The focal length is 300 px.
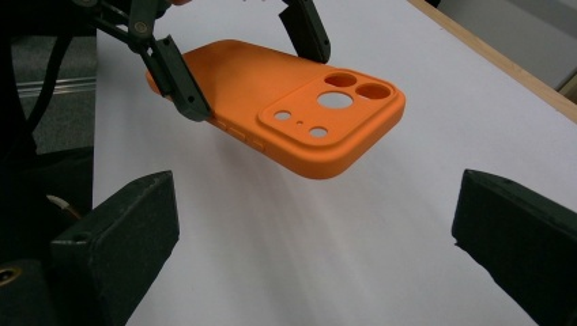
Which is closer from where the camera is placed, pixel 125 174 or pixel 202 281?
pixel 202 281

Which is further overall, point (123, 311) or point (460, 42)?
point (460, 42)

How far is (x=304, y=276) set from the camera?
0.618 ft

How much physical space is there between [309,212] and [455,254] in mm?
110

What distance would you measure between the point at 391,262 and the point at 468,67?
0.335 metres

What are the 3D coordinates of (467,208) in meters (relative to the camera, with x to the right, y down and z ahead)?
(0.055, 0.014, 0.089)

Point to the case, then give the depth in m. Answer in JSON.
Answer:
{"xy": [286, 110], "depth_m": 0.136}

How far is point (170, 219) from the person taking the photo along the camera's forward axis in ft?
0.286

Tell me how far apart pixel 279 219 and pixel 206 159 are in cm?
7.8

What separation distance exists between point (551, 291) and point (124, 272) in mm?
96

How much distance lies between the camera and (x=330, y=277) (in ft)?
0.624

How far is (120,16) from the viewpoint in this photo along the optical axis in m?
0.128

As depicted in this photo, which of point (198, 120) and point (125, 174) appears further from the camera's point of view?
point (125, 174)

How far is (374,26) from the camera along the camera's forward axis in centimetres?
44.7

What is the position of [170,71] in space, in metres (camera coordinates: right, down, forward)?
(-0.053, -0.042, 0.133)

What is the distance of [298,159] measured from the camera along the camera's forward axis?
11.7 cm

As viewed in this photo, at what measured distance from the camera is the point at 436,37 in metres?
0.451

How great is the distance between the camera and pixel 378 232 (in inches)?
8.51
